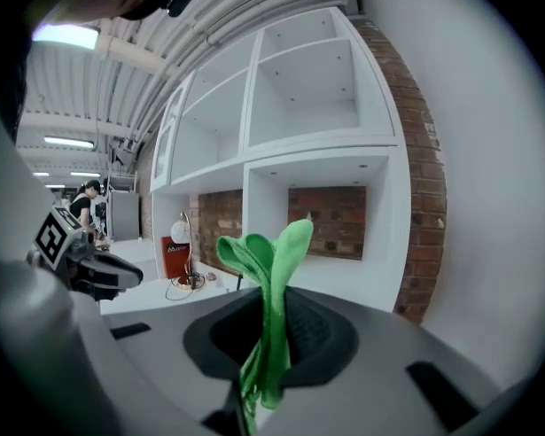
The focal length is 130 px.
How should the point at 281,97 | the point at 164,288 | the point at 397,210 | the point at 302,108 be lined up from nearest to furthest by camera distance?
the point at 397,210 → the point at 281,97 → the point at 302,108 → the point at 164,288

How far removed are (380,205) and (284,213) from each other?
11.23 inches

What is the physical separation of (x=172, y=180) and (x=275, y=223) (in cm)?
47.0

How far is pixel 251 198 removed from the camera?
283mm

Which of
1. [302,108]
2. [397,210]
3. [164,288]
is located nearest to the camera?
[397,210]

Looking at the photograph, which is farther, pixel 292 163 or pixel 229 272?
pixel 229 272

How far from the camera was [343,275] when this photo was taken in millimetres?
284

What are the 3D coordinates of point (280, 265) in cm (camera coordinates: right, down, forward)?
(0.6, 3.8, 10.4)

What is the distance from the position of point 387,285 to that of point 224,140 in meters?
0.85

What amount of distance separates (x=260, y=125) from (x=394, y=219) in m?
0.35

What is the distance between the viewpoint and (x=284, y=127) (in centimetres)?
40.9

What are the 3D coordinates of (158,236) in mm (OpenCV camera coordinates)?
(-672, 103, 647)

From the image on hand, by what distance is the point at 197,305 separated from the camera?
0.06 metres

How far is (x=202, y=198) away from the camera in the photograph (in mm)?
866

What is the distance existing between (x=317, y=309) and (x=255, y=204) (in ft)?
0.83

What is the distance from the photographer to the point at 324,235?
0.49 meters

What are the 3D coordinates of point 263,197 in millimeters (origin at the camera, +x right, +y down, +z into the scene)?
(-22, -51, 322)

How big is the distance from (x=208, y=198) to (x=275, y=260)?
2.799 feet

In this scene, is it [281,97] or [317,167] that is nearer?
[317,167]

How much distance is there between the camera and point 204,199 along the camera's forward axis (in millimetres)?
855

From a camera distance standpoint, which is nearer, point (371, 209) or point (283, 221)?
point (371, 209)

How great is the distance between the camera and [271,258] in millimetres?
110

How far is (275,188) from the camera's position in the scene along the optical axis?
0.37 meters
